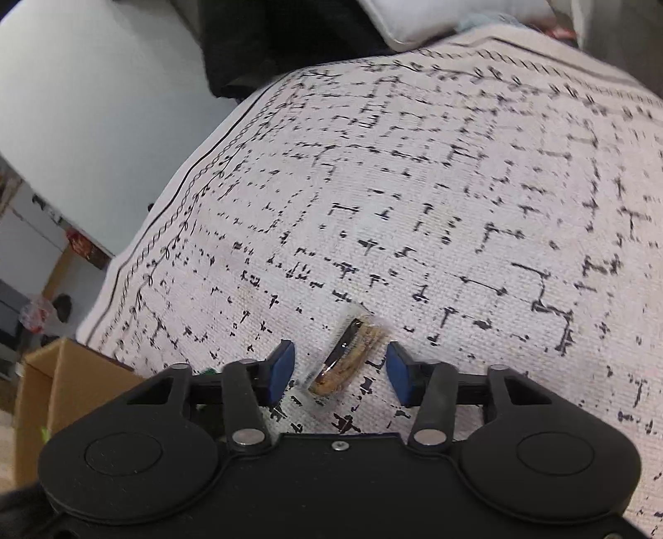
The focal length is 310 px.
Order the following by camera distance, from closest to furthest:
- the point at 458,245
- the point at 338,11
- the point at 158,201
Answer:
1. the point at 458,245
2. the point at 338,11
3. the point at 158,201

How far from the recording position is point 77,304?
125.5 centimetres

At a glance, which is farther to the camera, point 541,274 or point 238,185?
point 238,185

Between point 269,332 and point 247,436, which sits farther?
point 269,332

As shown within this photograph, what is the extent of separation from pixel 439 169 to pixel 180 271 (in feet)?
0.762

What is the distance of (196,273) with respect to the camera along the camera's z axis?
9.69 inches

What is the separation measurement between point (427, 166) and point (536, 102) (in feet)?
0.396

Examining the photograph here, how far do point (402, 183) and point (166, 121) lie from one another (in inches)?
49.04

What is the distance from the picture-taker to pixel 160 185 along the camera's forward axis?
1.105 m

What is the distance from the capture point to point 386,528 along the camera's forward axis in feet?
0.112

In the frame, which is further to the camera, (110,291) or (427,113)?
(110,291)

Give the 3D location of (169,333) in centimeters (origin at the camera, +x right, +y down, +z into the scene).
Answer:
(-14.0, 5.0, 22.5)

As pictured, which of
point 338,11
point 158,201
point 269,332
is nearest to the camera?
point 269,332

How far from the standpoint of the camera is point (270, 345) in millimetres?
186

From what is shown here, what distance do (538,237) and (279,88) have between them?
356 millimetres

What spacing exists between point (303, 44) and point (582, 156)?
0.360 meters

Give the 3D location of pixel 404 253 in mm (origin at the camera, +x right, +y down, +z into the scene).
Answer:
(37, -11, 175)

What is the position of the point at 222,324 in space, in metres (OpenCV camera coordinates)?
(-0.083, 0.036, 0.207)

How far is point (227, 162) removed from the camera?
0.308 meters

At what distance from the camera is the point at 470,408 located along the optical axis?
0.119 metres

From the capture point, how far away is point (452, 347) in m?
0.140

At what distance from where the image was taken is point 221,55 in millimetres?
335

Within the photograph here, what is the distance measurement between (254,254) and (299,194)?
59mm
